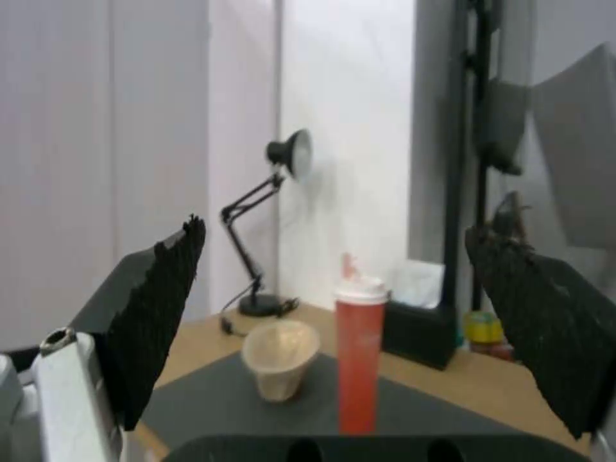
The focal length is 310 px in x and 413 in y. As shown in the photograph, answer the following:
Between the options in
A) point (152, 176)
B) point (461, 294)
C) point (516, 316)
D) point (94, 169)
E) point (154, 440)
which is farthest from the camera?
point (461, 294)

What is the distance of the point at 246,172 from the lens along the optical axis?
1300 mm

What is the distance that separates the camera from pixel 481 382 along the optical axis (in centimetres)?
66.3

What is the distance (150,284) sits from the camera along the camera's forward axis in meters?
0.08

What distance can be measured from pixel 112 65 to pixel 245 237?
66.5 cm

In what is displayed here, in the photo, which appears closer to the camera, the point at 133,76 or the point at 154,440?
the point at 154,440

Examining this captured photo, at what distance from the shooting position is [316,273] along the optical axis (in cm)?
113.2

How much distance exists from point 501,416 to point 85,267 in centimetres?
122.5

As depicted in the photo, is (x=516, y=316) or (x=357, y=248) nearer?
(x=516, y=316)

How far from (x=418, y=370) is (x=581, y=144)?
1.43 meters

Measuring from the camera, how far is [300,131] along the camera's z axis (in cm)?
95.4

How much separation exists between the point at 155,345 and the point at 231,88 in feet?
4.53

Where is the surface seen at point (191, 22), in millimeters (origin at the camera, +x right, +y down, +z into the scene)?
(-507, -672, 1331)

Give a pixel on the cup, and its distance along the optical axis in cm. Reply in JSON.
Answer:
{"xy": [359, 355], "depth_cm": 47.2}

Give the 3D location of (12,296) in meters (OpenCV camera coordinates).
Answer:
(-0.873, 0.145, 0.907)

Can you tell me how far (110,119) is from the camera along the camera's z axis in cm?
109.5

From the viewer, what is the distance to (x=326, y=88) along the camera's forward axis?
1088 millimetres

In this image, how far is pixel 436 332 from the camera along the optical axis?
71.5 centimetres
